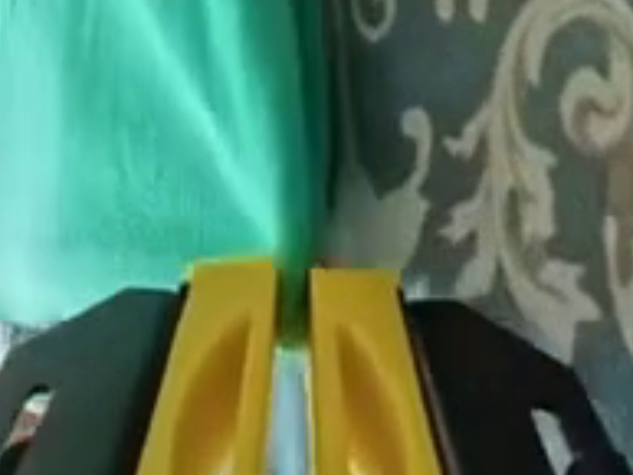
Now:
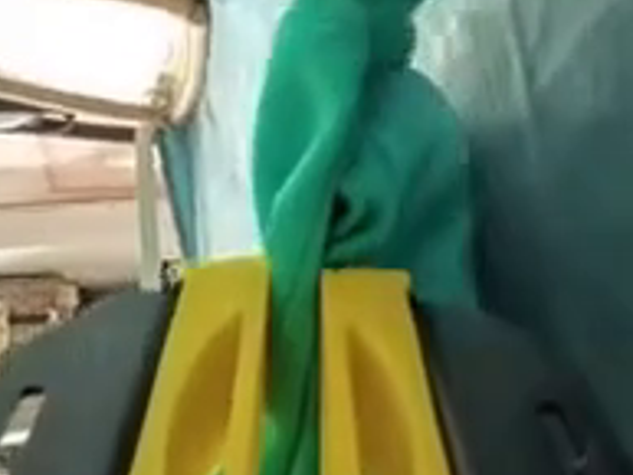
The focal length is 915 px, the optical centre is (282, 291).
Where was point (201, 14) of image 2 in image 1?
out of view
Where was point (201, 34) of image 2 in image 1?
out of view
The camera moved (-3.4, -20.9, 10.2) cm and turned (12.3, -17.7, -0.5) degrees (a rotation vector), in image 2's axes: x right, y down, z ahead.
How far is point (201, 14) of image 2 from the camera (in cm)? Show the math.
Match in image 1: out of view, so can't triangulate
Estimated depth ≈ 125.3 cm
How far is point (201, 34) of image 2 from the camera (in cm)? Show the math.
Match in image 1: out of view, so can't triangulate
Estimated depth ≈ 127.2 cm
